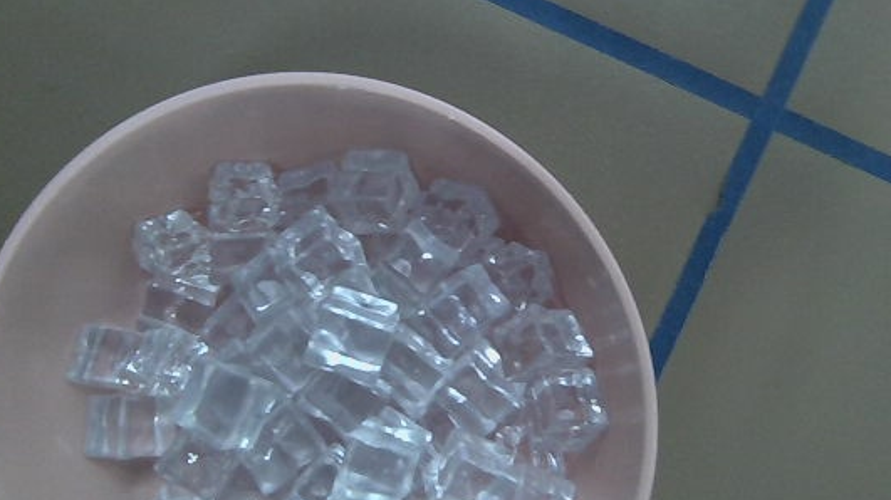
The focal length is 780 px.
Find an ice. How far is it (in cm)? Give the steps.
Location: (244, 195)
Endpoints: (208, 197), (279, 197)
Size in the image = 279 - 208 = 71 px
Physical size ≈ 2.4 cm
Distance = focal length * physical size / size in the image = 780 * 2.4 / 71 = 26.4 cm
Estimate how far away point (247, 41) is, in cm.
31.4
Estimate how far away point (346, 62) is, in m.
0.314
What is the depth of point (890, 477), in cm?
32.2
